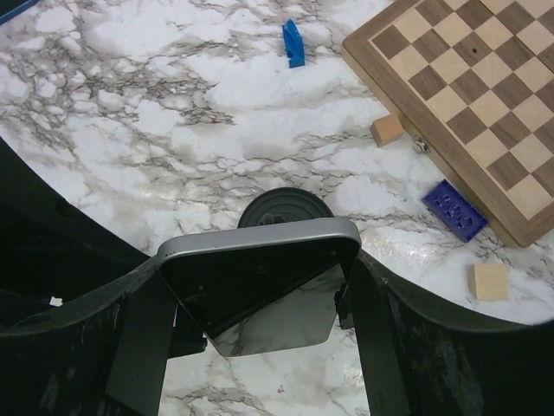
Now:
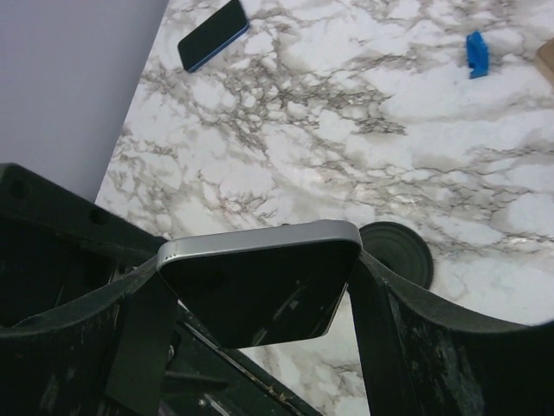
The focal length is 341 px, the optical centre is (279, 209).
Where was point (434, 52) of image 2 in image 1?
[254, 41]
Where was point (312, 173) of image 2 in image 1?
[134, 173]
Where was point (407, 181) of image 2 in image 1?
[240, 173]
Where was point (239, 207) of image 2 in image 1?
hidden
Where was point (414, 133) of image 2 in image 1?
[242, 122]
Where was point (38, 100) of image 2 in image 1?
out of view
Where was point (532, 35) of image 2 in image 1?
[337, 30]
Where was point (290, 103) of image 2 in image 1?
[101, 92]
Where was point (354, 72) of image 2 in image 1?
[174, 58]
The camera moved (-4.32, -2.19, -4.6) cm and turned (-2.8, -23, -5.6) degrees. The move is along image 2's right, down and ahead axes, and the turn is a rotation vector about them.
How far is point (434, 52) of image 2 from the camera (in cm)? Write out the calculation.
Same point in image 1: (254, 41)
Lens distortion: small
Corrected for the turn = (254, 41) rotated by (2.8, 23, 5.6) degrees = (416, 13)
Shift in y = 13 - 52 = -39 px
Pixels from centre = 13 - 209 = -196 px
Depth = (focal length · move down - pixels from centre · move ahead) / shift = (341 · (-2.19) - (-196) · (-4.6)) / (-39) = (-746.79 - 901.6) / (-39) = -1648.39 / (-39) = 42.3 cm
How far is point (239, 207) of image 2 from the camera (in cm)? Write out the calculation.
Same point in image 1: hidden, so can't triangulate
Depth ≈ 54.0 cm
